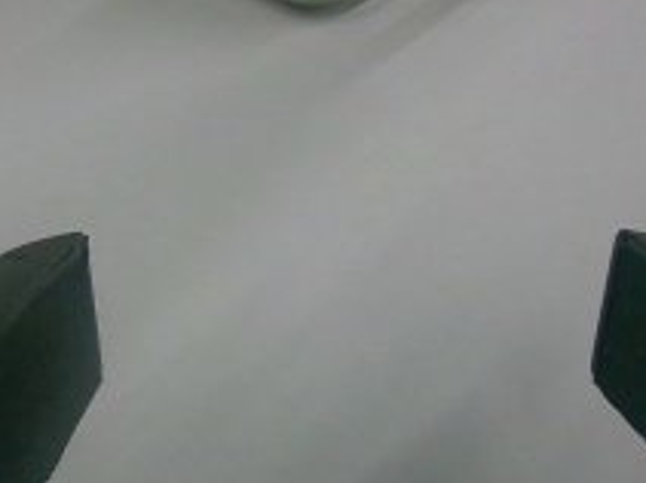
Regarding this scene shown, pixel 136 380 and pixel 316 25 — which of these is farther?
pixel 316 25

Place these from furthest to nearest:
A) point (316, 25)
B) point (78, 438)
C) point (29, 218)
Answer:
1. point (316, 25)
2. point (29, 218)
3. point (78, 438)

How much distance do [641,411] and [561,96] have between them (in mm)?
128

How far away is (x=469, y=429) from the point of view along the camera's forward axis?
13.5 centimetres

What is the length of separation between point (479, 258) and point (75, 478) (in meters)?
0.107

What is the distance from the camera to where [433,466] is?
131mm

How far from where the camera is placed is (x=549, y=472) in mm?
127

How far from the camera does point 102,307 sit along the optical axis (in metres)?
0.173

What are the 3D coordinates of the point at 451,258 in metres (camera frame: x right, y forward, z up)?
(0.032, 0.166, -0.004)

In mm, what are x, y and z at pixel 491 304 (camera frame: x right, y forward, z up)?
(39, 155, -15)

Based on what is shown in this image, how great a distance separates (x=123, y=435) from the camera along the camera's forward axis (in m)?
0.146

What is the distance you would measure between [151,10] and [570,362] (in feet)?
0.709

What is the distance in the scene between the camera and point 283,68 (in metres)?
0.231

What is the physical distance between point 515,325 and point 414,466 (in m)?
0.041

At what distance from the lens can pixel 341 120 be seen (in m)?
0.209

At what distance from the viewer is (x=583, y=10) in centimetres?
22.6

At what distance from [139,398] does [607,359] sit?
0.103 m

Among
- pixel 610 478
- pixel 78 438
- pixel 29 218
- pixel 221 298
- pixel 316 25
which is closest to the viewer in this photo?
pixel 610 478

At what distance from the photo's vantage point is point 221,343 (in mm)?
159

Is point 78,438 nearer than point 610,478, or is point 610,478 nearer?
point 610,478

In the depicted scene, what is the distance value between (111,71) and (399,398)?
0.173 meters

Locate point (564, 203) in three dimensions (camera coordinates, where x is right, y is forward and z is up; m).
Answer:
(0.061, 0.172, 0.009)

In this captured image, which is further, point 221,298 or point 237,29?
point 237,29
